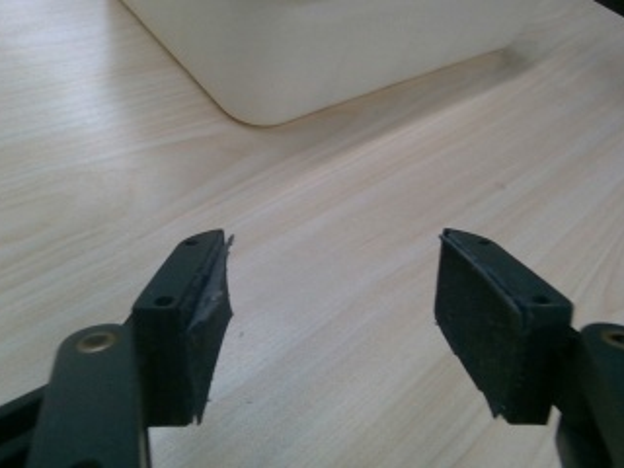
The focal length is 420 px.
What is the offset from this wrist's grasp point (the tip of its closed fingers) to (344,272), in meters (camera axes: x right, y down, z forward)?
(0.010, 0.009, 0.074)

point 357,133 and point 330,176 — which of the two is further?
point 357,133

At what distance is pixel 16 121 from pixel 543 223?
27.7 centimetres

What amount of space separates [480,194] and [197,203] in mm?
156

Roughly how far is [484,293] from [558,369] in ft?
0.056

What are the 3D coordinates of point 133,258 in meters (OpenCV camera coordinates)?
(-0.072, 0.010, 0.167)

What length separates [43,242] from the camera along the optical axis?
161mm

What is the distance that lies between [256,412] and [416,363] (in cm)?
6.7

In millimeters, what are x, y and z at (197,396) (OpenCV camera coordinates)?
(-20, 29, 75)

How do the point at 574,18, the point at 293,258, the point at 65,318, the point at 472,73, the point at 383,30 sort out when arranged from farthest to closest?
the point at 574,18 > the point at 472,73 > the point at 383,30 > the point at 293,258 > the point at 65,318

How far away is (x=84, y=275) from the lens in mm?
157

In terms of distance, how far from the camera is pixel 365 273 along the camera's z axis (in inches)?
7.49

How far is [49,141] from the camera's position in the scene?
191mm

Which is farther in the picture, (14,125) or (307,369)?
(14,125)

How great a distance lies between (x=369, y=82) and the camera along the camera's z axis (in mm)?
254

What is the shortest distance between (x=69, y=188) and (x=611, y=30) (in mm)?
537

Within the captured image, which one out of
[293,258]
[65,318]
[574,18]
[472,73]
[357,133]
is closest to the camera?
[65,318]

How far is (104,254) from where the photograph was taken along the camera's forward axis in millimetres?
165

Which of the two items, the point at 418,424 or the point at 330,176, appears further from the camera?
the point at 330,176

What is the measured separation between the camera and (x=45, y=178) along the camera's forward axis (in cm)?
17.8

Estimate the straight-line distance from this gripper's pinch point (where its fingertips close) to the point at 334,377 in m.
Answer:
0.065

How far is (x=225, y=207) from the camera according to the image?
19.3cm

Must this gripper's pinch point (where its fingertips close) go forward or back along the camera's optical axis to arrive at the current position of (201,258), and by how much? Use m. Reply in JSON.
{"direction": "back", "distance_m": 0.029}

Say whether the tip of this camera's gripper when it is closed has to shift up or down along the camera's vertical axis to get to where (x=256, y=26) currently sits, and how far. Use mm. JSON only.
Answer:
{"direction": "up", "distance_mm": 96}

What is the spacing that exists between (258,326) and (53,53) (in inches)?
7.68

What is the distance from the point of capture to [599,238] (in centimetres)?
24.4

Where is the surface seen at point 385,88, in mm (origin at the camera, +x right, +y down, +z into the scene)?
(48, -96, 283)
